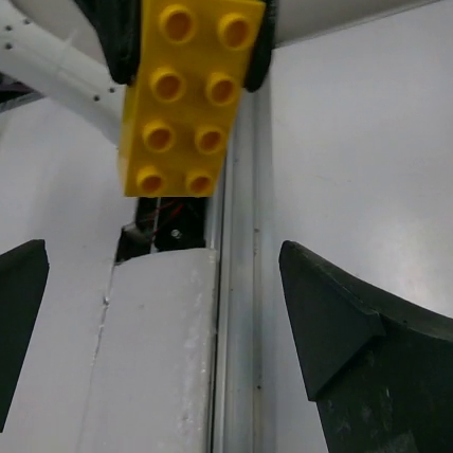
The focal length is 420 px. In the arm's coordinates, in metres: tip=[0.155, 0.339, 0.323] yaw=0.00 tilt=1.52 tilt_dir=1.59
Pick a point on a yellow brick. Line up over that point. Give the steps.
Yellow brick: pixel (198, 26)
Spot straight below the gripper: (312, 405)
Offset right in the picture ≈ 0.039 m, after correcting for the viewing angle (in raw pixels, the point is left of the landing spot)
Offset up in the picture ≈ 0.026 m
Picture right, in the arm's axes = (cos(yaw), sin(yaw)) = (cos(0.00), sin(0.00)) = (1.000, 0.000)
Picture up, in the arm's axes = (-sin(yaw), cos(yaw)) = (0.000, 1.000)
Move = offset right × picture right + offset up × picture up = 0.039 × (1.000, 0.000) + 0.026 × (0.000, 1.000) = (0.039, 0.026) m
Target = tip + move = (0.155, 0.339) + (0.039, 0.026) = (0.194, 0.365) m
Length of the move = √(0.039² + 0.026²) = 0.047 m
Lined up before the move (within 0.02 m)? 0.047 ≥ 0.02, so no
